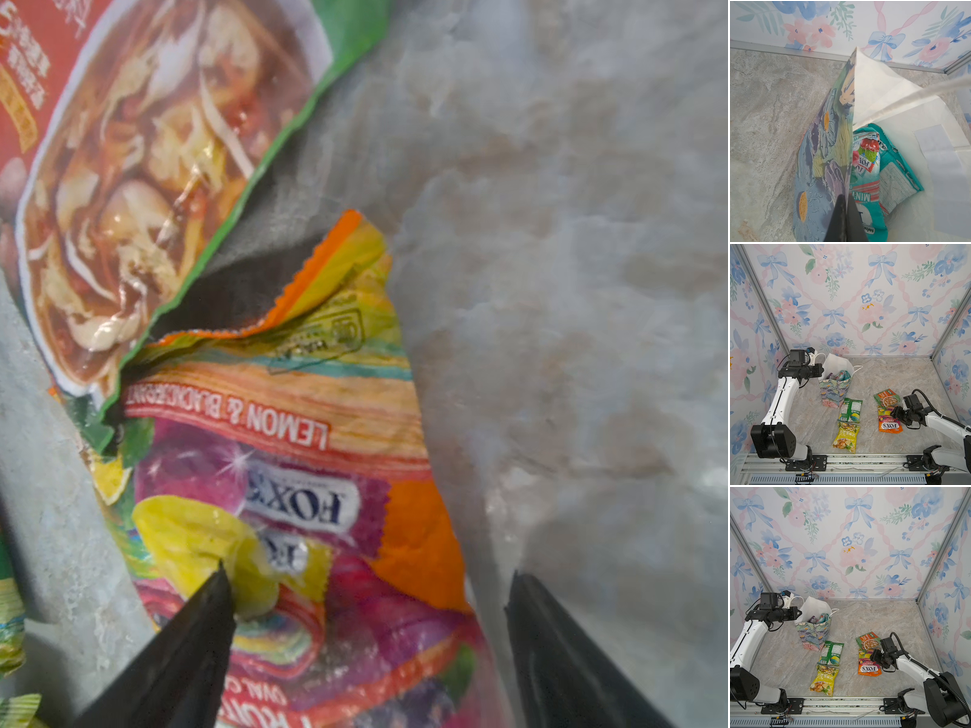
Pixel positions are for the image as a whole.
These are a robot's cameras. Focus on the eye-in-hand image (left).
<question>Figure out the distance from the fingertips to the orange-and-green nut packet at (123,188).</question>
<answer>105 millimeters</answer>
